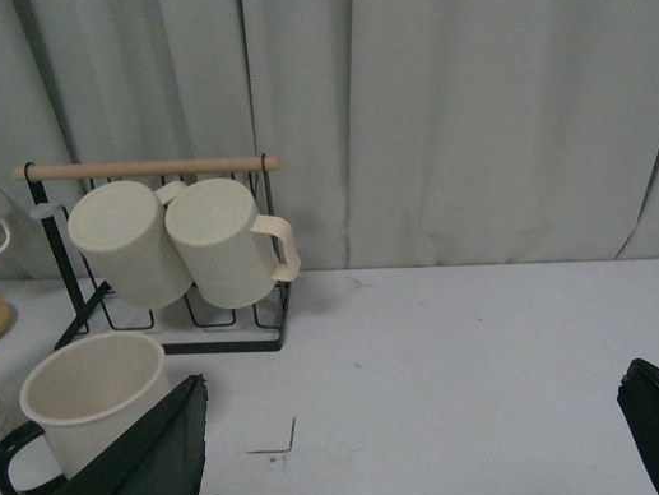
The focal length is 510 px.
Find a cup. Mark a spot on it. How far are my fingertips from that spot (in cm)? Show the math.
Where the fingertips would meet: pixel (392, 378), depth ≈ 10.0 cm
Cup: pixel (117, 231), depth ≈ 41.2 cm
Ahead = object depth − fingertip depth = 41.2 − 10.0 = 31.2 cm
Right of the fingertips ≈ -19.9 cm
Down from the fingertips ≈ -4.9 cm
Straight-line distance = √(ahead² + right² + down²) = √(31.2² + (-19.9)² + (-4.9)²) = 37.3 cm
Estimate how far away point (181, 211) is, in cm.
42.3
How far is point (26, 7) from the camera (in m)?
0.463
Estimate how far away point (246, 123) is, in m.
0.507
